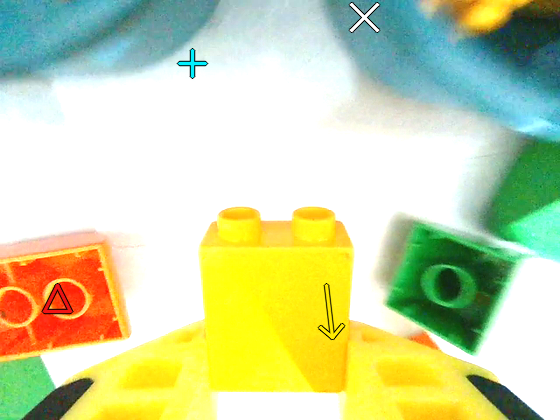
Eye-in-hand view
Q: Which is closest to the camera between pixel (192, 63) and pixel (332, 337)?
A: Comparing how far pixel (192, 63) and pixel (332, 337) are from the camera, the nearer is pixel (332, 337).
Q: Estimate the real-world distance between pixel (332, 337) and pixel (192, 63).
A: The real-world distance between pixel (332, 337) and pixel (192, 63) is approximately 92 mm.
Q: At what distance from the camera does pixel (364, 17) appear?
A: The photo places pixel (364, 17) at a depth of 92 mm.
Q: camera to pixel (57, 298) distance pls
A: Pixel (57, 298) is at a depth of 104 mm.
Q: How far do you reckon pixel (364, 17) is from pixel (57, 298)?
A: The actual distance between pixel (364, 17) and pixel (57, 298) is close to 121 mm.
